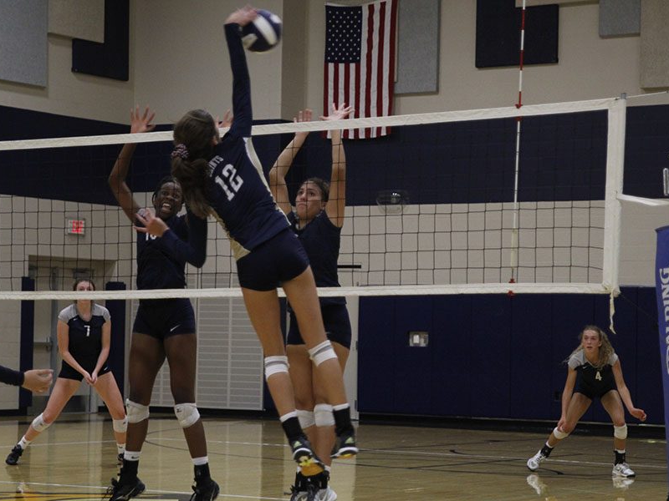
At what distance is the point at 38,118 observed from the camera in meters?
29.4

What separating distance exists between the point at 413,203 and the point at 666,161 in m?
4.54

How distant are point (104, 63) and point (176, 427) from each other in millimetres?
7304

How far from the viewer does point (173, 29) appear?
31.7 metres

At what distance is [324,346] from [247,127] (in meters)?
1.13

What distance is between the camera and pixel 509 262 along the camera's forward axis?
88.9 ft

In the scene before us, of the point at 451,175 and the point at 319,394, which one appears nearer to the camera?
the point at 319,394

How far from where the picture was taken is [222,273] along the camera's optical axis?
28.8 metres

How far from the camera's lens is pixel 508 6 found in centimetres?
2799

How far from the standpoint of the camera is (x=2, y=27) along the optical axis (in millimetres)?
28444

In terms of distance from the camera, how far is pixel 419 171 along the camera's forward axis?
2829 cm

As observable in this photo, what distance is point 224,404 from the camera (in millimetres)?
31058

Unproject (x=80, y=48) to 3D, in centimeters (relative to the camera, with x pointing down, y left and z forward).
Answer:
(-329, 414, 3035)

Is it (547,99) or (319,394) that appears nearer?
(319,394)

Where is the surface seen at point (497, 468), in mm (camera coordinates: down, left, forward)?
(2177, -1619, 18542)

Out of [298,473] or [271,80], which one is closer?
[298,473]

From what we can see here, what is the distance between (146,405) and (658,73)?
51.3 ft

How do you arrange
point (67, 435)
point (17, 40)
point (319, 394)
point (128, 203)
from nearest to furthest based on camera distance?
point (319, 394), point (128, 203), point (67, 435), point (17, 40)

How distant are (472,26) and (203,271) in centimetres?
608

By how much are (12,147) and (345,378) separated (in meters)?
13.2

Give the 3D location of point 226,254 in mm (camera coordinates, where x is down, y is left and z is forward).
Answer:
(61, 1749, 30071)

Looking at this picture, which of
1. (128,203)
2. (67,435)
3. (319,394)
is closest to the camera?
(319,394)

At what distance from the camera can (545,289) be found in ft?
41.6
